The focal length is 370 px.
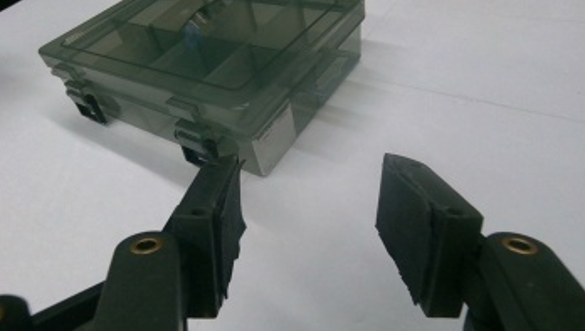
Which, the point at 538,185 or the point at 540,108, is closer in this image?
the point at 538,185

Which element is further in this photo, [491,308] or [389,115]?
[389,115]

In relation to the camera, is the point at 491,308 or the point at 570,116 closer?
the point at 491,308

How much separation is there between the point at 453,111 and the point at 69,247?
0.233 m

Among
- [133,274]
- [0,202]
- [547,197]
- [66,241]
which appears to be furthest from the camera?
[0,202]

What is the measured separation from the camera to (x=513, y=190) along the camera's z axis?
6.98 inches

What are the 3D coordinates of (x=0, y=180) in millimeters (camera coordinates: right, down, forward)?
(-204, 10, 247)

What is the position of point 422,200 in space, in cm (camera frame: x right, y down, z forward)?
(2.8, 0.8, 8.0)

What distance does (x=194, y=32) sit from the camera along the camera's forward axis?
256mm

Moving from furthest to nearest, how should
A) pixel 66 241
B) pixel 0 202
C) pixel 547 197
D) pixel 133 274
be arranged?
pixel 0 202 → pixel 66 241 → pixel 547 197 → pixel 133 274

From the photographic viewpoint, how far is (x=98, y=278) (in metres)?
0.181

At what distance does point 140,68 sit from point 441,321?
0.667 feet

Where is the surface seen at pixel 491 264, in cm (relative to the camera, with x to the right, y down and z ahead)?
(3.6, 1.8, 6.7)

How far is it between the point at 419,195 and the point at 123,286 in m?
0.062

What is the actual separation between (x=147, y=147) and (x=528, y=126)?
0.231 meters

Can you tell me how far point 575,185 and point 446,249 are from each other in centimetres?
14.2

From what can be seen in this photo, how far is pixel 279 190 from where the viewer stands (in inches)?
7.88

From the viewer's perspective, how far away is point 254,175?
211 mm

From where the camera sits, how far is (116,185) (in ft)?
0.736

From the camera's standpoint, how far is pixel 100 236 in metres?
0.199

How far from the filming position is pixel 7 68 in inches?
14.49

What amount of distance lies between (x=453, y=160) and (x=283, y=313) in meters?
0.118

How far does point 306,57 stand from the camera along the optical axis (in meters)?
0.201
